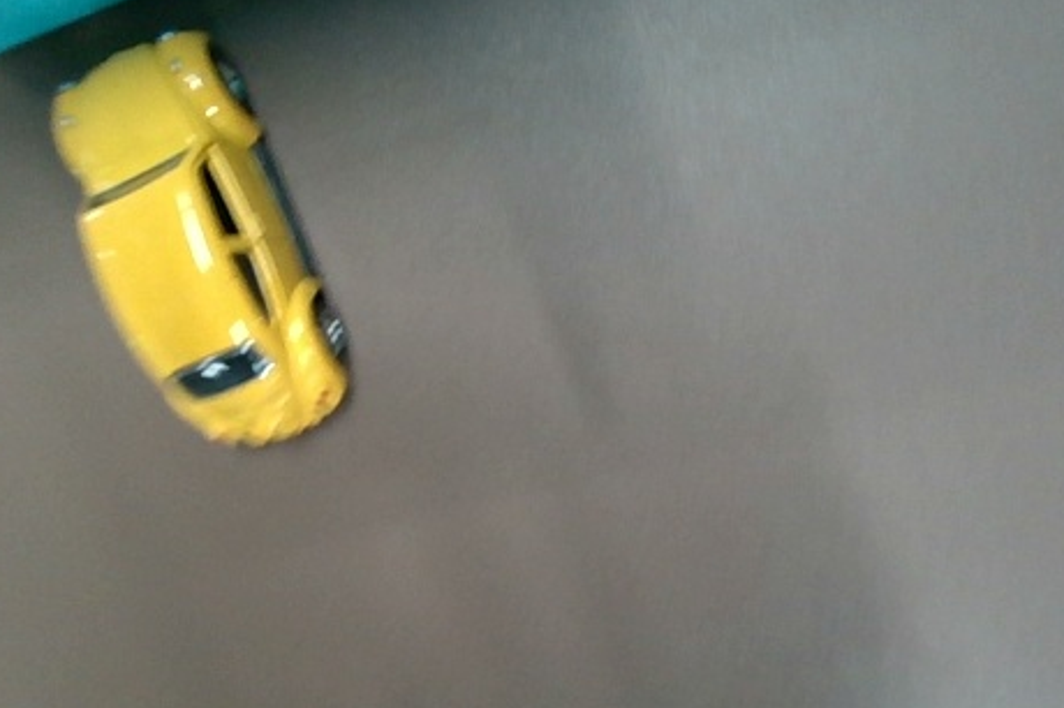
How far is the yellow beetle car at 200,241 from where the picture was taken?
Approximately 21.5 cm.
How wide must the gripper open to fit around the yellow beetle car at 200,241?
I'd estimate 5.3 cm.
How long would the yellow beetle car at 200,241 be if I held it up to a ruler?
close to 10.4 cm
